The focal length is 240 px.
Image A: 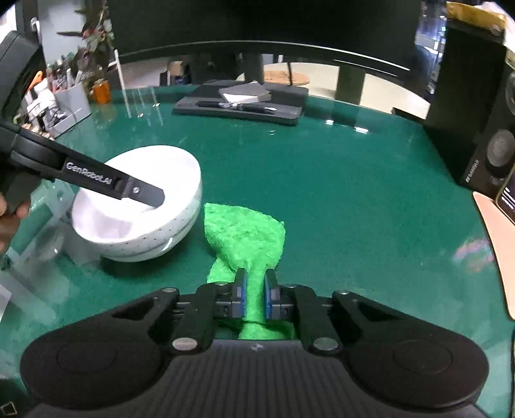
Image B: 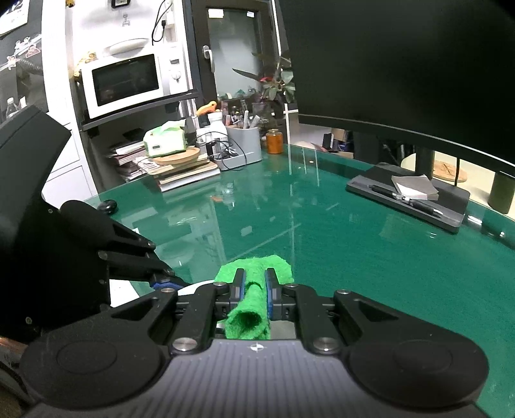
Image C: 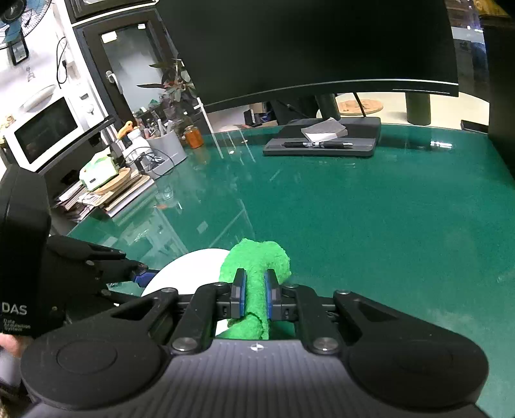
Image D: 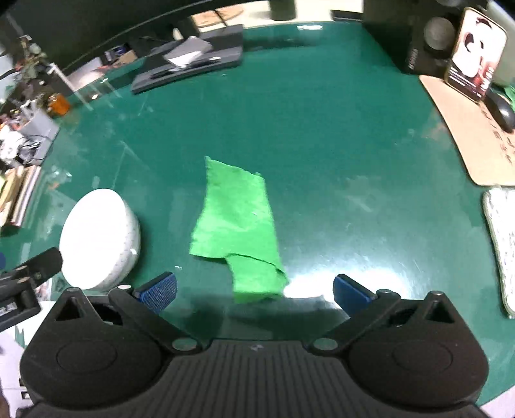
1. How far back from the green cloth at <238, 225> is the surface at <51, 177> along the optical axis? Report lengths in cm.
approximately 13 cm
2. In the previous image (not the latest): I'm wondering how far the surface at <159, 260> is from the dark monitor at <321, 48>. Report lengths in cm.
approximately 41 cm
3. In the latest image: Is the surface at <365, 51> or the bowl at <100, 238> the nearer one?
the bowl at <100, 238>
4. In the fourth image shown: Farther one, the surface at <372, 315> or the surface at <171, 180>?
the surface at <171, 180>
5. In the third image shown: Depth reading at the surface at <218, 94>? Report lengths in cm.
approximately 48 cm
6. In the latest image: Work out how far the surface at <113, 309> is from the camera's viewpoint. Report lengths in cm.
approximately 7 cm
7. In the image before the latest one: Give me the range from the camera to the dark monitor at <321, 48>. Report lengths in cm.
approximately 31 cm
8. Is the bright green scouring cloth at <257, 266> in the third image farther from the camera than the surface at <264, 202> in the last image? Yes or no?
no
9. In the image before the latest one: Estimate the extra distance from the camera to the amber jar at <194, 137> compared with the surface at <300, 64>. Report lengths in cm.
approximately 33 cm
